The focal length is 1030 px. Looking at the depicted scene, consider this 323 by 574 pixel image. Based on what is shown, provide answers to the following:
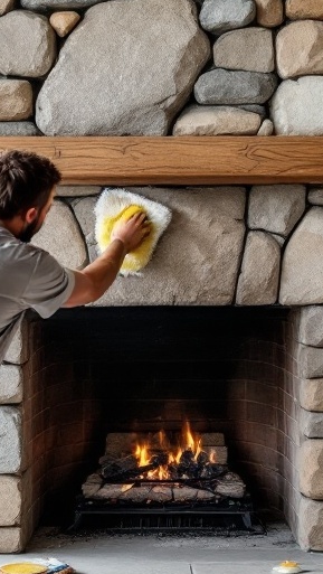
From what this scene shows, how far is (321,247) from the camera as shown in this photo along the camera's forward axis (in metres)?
3.23

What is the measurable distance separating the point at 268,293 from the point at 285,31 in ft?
2.66

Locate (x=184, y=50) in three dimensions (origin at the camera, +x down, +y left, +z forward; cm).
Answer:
(-73, -7, 319)

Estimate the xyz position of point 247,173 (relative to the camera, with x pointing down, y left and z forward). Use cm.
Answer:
(-34, -26, 310)

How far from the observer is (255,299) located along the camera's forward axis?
3.24 meters

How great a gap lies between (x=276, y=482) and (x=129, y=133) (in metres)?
1.49

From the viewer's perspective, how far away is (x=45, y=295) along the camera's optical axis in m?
2.41

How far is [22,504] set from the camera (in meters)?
3.26

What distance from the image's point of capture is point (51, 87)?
3199mm

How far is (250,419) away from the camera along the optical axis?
3984 mm

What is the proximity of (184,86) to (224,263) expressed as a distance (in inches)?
22.0

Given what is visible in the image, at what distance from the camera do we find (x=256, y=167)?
3103 mm

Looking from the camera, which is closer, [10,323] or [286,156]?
[10,323]

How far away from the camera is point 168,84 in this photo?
3180mm

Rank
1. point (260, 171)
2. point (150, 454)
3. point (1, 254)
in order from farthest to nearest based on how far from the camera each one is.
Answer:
point (150, 454) → point (260, 171) → point (1, 254)

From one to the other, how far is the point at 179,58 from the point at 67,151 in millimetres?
457

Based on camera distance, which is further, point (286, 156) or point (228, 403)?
point (228, 403)

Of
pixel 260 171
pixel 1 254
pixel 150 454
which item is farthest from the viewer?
pixel 150 454

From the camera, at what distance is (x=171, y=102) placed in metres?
3.19

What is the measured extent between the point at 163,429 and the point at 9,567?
1101 mm

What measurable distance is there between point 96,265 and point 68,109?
2.40ft

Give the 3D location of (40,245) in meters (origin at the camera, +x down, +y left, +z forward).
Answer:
(-0.13, 0.38, 3.22)

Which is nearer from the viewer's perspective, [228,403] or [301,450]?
[301,450]
